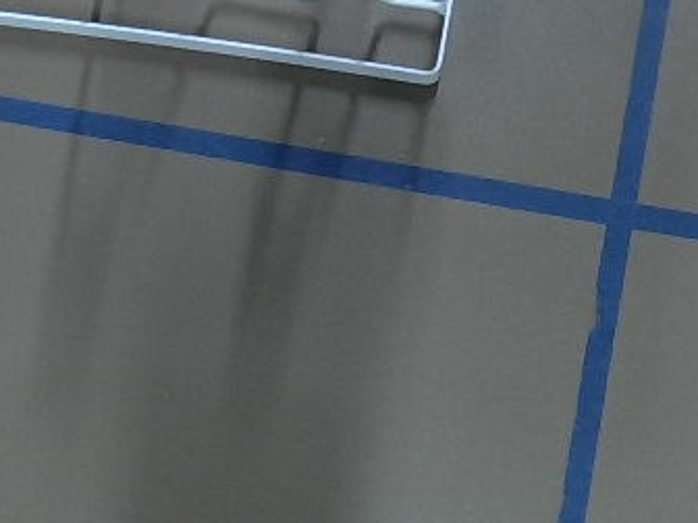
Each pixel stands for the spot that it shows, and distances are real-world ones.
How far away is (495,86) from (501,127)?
1.6 cm

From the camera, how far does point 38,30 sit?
377 millimetres

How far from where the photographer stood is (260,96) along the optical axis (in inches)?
14.59

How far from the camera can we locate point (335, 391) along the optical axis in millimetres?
364

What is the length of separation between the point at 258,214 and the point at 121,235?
2.11 inches

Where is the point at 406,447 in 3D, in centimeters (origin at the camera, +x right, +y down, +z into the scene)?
(2.1, 6.9, 36.1)

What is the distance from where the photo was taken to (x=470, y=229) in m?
0.363

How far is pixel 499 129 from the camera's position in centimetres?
36.4

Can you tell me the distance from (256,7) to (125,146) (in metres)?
0.074

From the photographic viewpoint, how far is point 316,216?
367mm

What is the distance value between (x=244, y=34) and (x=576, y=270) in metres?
0.156

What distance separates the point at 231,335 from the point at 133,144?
8.3 cm

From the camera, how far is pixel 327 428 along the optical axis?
36.4cm

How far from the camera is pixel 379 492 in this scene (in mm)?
361

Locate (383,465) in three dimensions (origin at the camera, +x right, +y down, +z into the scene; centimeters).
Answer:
(1.3, 7.6, 36.2)

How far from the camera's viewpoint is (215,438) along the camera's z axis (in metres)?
0.367

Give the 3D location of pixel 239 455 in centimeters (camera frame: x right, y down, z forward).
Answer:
(-4.1, 7.3, 36.6)

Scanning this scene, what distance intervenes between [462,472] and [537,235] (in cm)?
9.3
